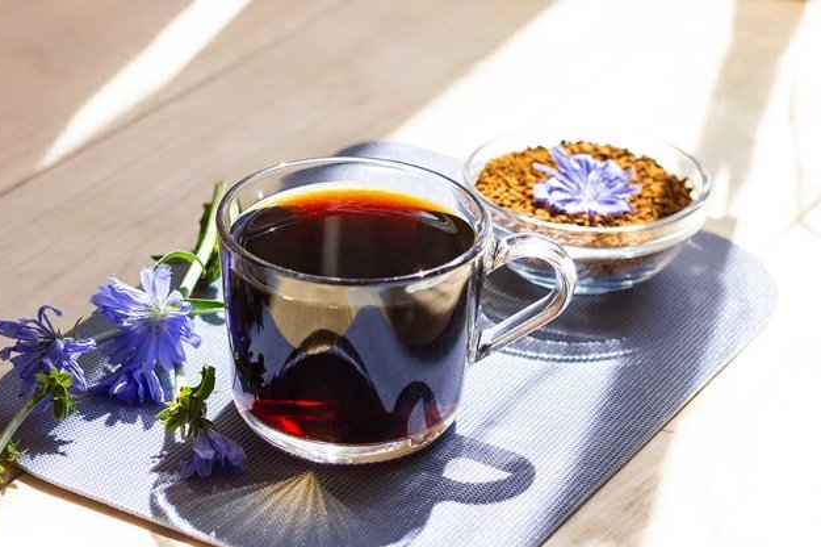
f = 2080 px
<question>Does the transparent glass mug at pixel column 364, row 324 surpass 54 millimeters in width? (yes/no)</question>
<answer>yes</answer>
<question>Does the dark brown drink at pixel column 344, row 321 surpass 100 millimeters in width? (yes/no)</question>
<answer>no</answer>
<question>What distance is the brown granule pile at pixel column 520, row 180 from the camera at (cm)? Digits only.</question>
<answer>79.6</answer>
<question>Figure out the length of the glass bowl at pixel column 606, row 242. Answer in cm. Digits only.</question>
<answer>8.7</answer>
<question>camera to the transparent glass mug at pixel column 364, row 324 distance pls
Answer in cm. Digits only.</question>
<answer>64.6</answer>
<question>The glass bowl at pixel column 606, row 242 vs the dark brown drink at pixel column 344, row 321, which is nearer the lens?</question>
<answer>dark brown drink</answer>
